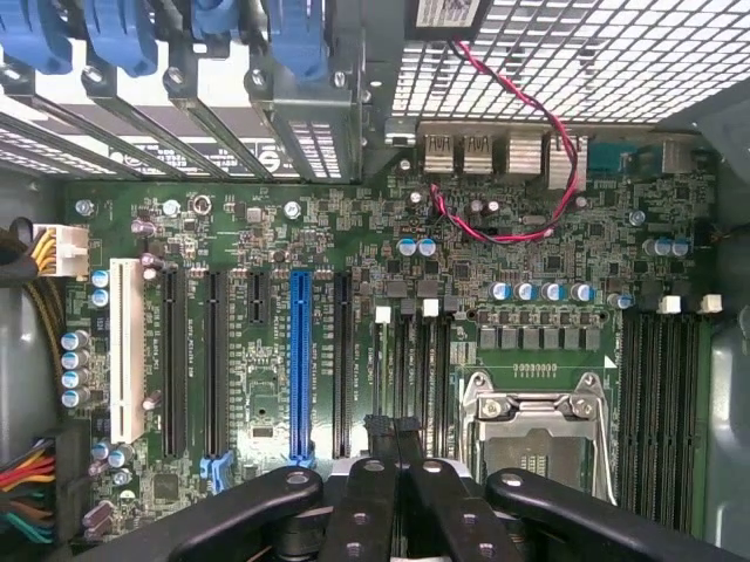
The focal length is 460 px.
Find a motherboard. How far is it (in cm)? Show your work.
Position in the image: (311, 309)
Endpoints: (86, 361), (702, 323)
Apparent size = sqrt((702 - 86)^2 + (361 - 323)^2) = 617 px
Real size ≈ 30.6 cm
Distance from the camera = focal length * real size / apparent size = 460 * 30.6 / 617 = 22.8 cm
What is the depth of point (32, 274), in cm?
18.3
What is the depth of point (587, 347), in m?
0.23
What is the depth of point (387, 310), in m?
0.21
